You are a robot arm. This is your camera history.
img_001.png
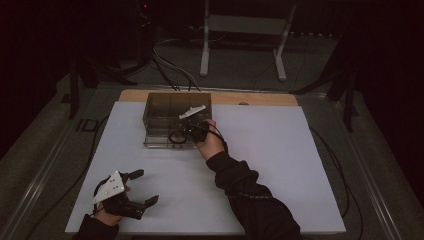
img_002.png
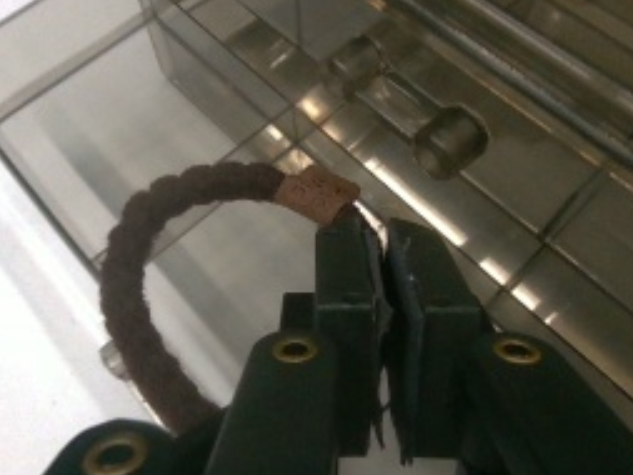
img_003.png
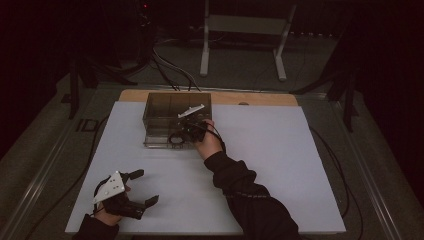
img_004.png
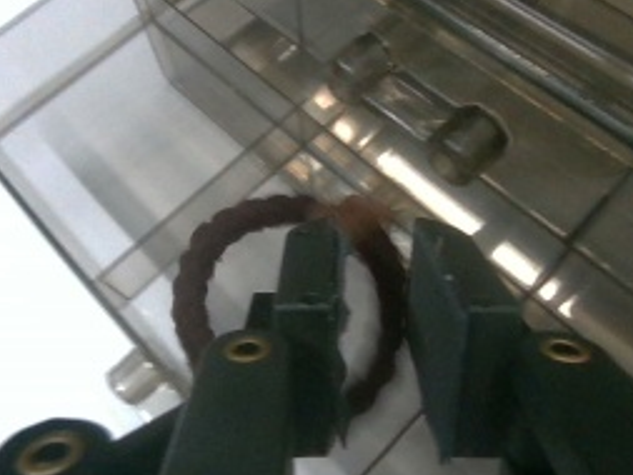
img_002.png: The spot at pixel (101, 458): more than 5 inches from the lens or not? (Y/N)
N
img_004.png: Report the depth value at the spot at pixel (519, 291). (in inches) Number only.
6.8
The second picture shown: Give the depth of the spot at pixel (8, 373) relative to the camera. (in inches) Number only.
6.7
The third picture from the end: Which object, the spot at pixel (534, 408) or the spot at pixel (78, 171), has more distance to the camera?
spot at pixel (78, 171)
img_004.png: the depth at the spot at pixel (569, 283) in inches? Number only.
6.8
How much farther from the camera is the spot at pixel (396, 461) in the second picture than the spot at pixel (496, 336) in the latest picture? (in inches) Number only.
3.3
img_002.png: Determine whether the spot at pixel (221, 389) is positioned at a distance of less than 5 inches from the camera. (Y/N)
N
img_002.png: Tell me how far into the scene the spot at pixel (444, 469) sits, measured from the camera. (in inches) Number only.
6.2
